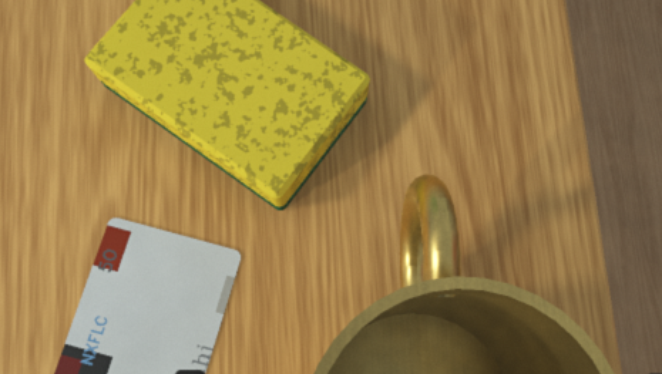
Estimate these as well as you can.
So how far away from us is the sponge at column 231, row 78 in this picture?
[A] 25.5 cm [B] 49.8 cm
[A]
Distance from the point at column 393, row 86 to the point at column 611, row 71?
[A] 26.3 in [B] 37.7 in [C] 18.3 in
[B]
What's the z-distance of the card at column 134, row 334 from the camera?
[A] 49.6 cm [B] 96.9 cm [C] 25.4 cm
[C]
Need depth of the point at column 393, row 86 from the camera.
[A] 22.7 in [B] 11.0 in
[B]
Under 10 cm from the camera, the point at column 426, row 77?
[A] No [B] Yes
[A]
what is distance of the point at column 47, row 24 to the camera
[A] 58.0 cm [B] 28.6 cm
[B]
